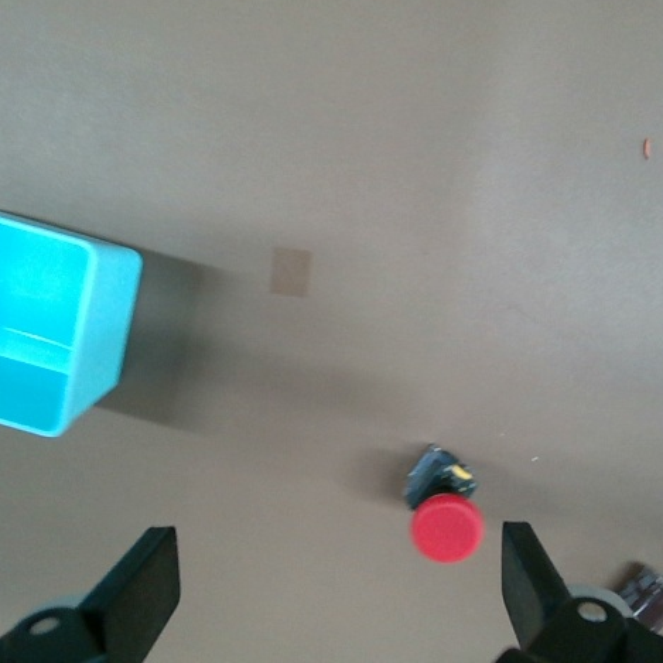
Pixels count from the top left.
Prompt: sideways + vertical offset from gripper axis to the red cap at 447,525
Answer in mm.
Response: right by 47 millimetres; down by 53 millimetres

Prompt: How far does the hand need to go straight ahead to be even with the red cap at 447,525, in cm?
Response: around 12.4 centimetres

